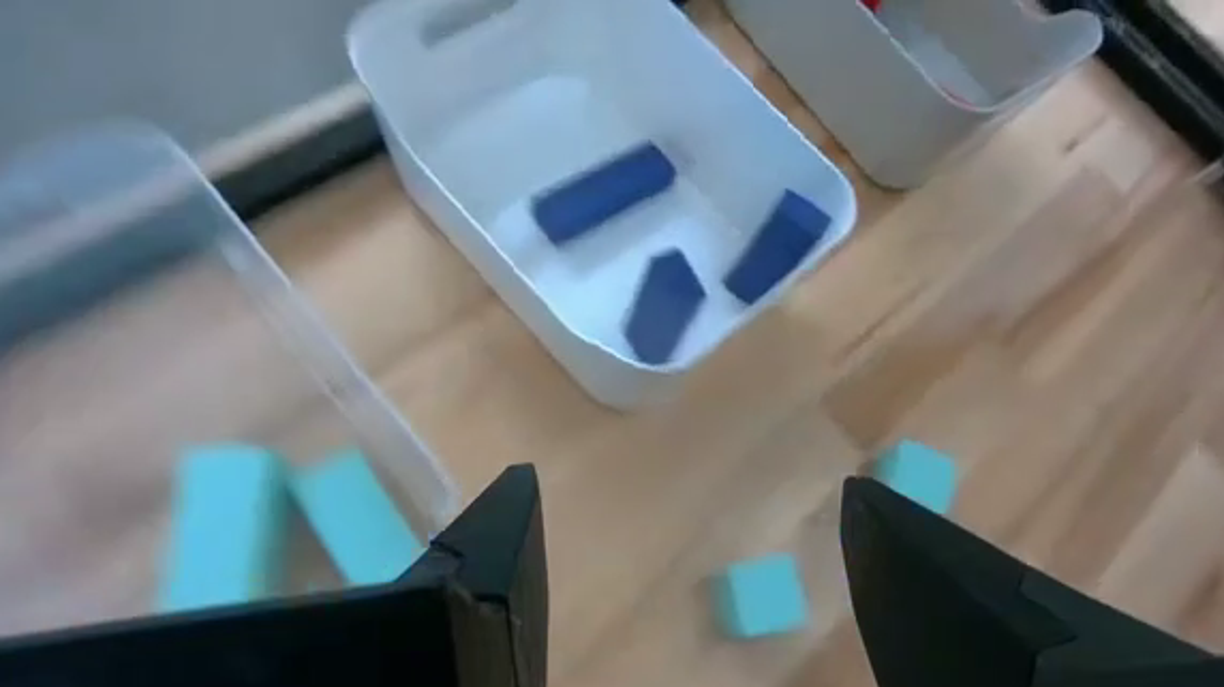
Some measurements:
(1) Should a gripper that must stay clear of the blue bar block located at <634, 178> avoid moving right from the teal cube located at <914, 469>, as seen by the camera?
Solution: no
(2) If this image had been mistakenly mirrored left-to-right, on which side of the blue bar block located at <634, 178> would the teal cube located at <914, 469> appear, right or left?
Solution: left
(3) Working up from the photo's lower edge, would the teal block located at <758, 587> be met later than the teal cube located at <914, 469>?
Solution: no
